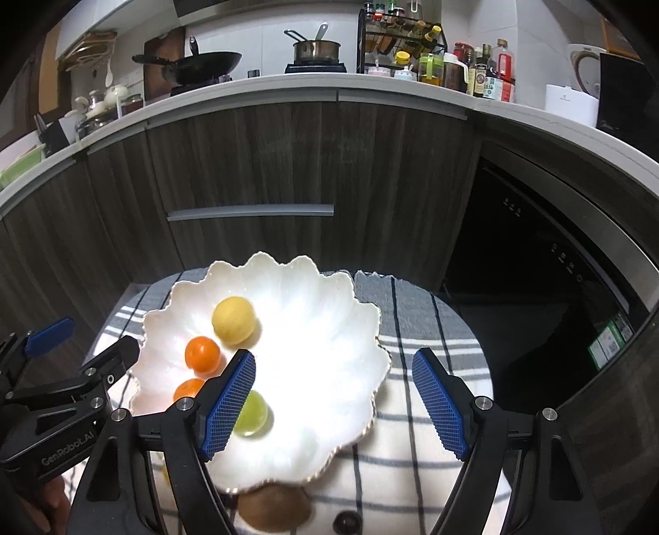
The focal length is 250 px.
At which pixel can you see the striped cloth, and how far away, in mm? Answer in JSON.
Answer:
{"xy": [412, 473], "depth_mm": 191}

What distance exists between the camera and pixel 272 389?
0.262m

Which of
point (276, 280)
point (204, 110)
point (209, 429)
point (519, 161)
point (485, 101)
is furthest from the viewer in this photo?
point (204, 110)

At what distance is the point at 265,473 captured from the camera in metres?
0.164

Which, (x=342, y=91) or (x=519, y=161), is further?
(x=342, y=91)

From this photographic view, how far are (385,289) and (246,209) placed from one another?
538 millimetres

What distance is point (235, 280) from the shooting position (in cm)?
32.5

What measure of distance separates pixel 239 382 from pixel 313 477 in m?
0.112

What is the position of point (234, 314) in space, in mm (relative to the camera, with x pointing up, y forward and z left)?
(-36, 280, 116)

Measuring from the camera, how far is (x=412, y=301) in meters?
0.371

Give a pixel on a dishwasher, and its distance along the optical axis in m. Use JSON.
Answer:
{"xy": [536, 255], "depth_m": 0.376}

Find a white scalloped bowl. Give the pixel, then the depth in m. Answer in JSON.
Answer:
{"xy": [321, 329], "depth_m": 0.309}

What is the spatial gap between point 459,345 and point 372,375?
160mm

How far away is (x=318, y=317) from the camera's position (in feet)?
1.035

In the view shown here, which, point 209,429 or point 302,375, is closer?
point 209,429

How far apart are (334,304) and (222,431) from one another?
0.238m

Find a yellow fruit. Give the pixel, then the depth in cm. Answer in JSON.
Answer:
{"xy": [234, 320], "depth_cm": 27.8}

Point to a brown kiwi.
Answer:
(274, 508)

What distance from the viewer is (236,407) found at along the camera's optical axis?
89 mm

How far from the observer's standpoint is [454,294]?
2.517ft

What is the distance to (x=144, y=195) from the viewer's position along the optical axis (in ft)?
2.162

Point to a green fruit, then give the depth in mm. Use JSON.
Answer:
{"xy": [255, 414], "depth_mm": 200}

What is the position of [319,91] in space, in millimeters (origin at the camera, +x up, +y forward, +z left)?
(476, 500, 35)
